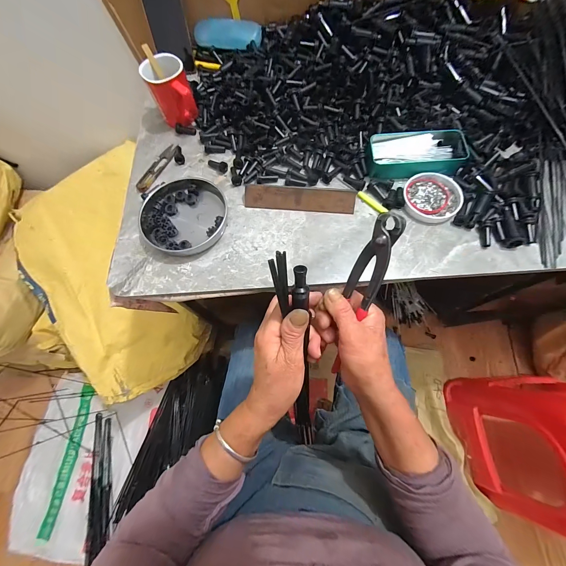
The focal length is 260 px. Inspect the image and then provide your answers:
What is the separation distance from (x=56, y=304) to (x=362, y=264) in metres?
1.00

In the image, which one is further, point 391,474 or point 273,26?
point 273,26

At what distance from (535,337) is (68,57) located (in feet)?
6.83

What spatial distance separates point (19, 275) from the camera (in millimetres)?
820

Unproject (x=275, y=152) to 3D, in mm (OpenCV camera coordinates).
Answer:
(-13, -240, 477)

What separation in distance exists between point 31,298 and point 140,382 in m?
0.45

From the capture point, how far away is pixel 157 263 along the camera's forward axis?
42.0cm

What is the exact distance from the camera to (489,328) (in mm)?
1117

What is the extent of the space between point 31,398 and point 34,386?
0.173 feet

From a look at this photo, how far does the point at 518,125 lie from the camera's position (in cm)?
48.7

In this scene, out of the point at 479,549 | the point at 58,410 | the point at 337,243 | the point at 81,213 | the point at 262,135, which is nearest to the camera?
the point at 479,549

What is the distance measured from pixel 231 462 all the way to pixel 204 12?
2.718 feet

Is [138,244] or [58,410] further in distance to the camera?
[58,410]

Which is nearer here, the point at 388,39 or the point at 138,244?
the point at 138,244

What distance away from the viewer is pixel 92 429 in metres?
1.09

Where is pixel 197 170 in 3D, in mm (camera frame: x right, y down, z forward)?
(-161, -211, 487)

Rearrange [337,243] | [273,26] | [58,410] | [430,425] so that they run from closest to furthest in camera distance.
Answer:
1. [337,243]
2. [273,26]
3. [430,425]
4. [58,410]

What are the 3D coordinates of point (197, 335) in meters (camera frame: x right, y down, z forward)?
(-0.283, 0.175, 0.858)

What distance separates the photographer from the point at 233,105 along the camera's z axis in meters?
0.51

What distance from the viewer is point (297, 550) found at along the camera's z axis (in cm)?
23.6

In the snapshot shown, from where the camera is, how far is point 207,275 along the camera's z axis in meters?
0.41

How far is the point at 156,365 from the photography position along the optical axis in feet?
2.79

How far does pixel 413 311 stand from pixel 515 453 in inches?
27.05
